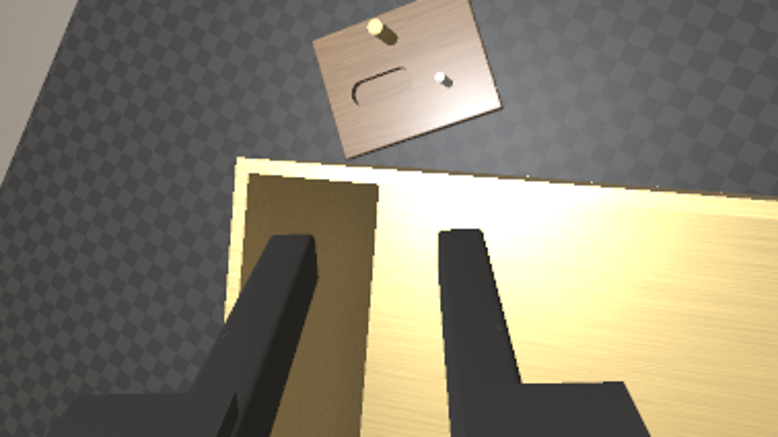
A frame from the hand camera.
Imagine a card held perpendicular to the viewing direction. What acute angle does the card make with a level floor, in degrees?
17 degrees
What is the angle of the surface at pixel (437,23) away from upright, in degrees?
90 degrees
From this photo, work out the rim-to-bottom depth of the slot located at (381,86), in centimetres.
0.6 cm
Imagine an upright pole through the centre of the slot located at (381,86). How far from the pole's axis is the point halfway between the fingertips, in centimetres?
8.1 cm
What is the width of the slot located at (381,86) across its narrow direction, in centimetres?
1.4 cm
